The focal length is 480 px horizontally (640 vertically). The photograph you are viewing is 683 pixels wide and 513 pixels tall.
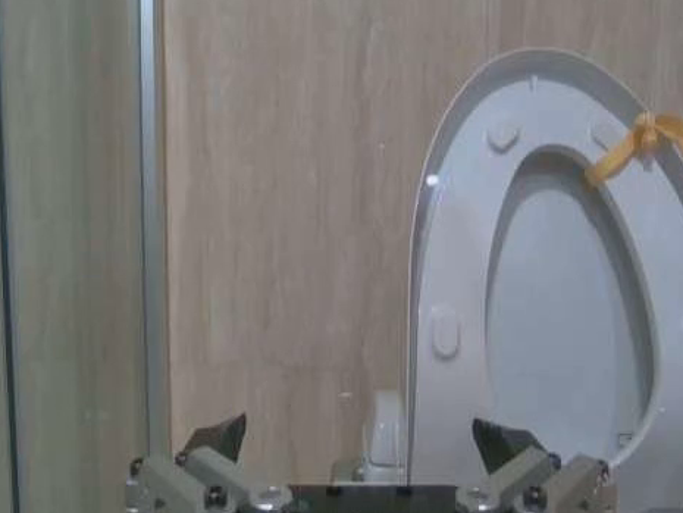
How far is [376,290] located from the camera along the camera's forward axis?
33.90 inches

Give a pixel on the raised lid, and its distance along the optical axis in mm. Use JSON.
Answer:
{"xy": [558, 306], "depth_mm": 585}

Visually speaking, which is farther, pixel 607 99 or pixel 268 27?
pixel 268 27

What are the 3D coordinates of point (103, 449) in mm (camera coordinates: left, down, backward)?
(391, 237, -767)

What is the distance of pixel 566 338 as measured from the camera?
1.920 feet

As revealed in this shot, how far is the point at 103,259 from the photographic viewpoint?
0.763m

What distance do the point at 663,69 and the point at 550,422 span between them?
1.876 feet

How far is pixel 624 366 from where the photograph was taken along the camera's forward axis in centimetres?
58.0

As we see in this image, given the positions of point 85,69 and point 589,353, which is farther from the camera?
point 85,69

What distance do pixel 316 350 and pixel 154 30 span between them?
500 millimetres

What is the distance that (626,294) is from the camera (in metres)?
0.576

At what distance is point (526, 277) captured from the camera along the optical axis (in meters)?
0.584

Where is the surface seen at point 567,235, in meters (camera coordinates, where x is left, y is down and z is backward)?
(-0.283, -0.019, -0.588)

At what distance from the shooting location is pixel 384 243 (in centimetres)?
85.6

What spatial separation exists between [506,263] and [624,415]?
0.691ft

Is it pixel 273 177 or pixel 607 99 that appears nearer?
pixel 607 99

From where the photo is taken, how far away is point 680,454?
0.516 metres

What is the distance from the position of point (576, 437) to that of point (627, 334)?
0.115 meters
